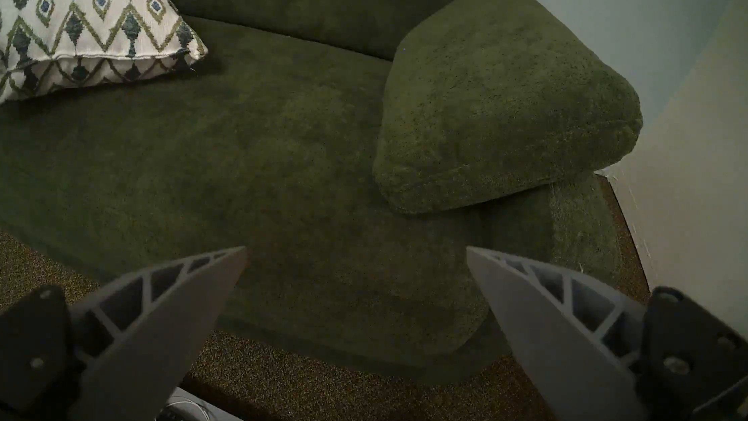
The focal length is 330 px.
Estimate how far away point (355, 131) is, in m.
0.529
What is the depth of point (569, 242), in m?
0.322
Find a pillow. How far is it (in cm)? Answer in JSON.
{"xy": [498, 102], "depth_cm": 31.9}
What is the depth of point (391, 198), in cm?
38.0
